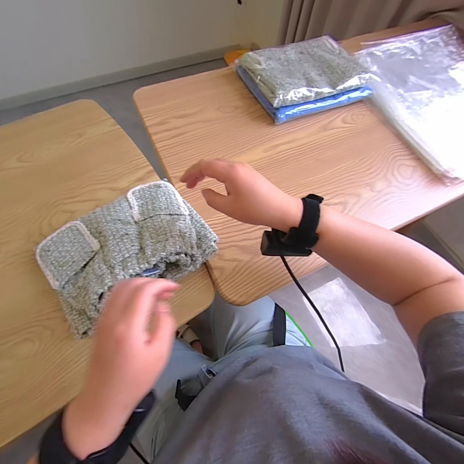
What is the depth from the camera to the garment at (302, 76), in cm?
56.7
